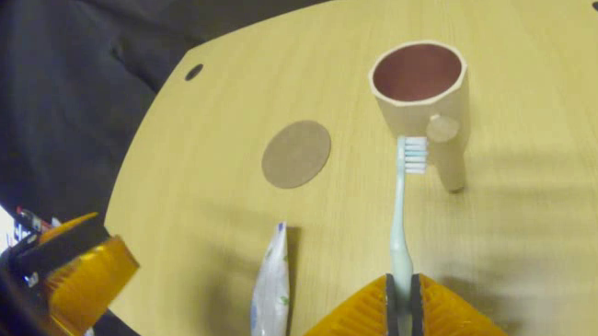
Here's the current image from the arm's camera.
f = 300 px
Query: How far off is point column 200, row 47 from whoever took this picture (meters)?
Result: The depth is 0.754 meters.
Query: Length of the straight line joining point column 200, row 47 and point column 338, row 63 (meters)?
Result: About 0.534 meters.
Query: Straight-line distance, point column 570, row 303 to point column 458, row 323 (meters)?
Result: Around 0.162 meters.
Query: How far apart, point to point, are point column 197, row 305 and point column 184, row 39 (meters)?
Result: They're about 0.742 meters apart.
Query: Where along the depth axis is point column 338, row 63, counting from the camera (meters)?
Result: 0.412 meters, roughly.
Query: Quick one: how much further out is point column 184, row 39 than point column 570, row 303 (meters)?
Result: By about 0.601 meters.
